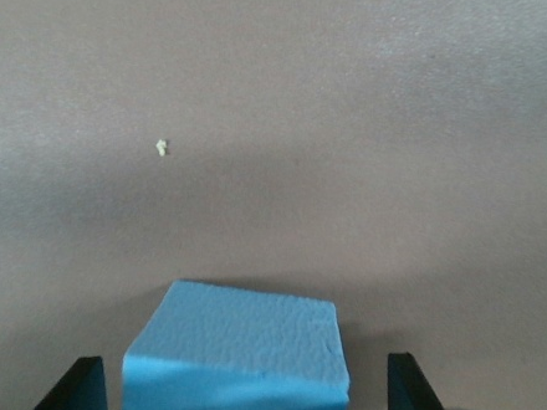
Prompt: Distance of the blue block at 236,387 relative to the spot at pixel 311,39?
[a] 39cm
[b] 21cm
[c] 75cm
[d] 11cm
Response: [d]

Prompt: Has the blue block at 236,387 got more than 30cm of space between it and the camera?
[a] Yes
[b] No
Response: [b]

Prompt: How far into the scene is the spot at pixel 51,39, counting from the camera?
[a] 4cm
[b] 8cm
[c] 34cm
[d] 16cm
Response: [d]

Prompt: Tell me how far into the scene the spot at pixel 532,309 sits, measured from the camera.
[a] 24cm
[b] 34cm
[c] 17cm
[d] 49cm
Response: [c]

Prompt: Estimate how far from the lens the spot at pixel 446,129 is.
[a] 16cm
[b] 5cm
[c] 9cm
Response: [a]

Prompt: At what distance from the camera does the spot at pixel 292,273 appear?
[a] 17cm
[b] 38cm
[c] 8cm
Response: [a]

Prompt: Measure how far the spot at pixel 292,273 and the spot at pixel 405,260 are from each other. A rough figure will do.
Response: 4cm

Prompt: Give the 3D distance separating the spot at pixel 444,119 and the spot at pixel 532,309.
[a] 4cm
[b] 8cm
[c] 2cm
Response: [b]

